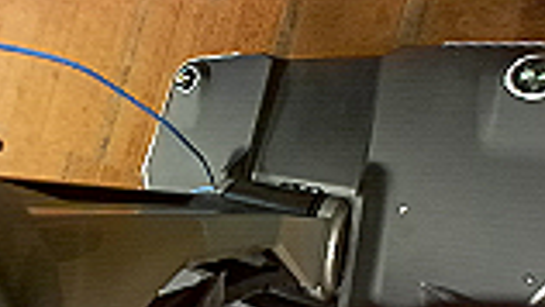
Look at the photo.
Prompt: Of the point at x=212, y=163 and the point at x=108, y=63, which sits deeper in the scene?
A) the point at x=212, y=163 B) the point at x=108, y=63
Response: B

Prompt: Where along the depth axis is the point at x=174, y=187, counting from the camera?
A) 15 cm B) 58 cm C) 29 cm
Response: B

Prompt: How much distance separates the camera from the point at x=343, y=239?
A) 99 cm B) 61 cm C) 38 cm
Response: C

Prompt: Let me know whether the point at x=36, y=129 is farther from the camera than 240 cm.
A) Yes B) No
Response: B

